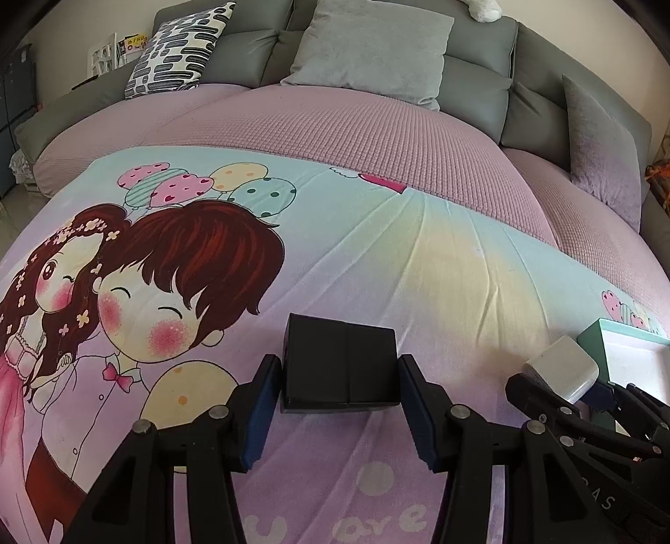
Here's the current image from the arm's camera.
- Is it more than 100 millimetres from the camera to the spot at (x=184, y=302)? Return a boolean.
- true
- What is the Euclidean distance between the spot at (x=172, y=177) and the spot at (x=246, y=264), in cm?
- Just about 16.0 centimetres.
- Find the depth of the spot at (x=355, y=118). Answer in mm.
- I'd say 404 millimetres.
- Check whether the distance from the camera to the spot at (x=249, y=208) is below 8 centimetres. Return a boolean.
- false
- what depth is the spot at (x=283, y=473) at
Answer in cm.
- It's 9.9 centimetres away.
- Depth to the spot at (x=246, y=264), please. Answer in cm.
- Roughly 17.1 centimetres from the viewpoint.
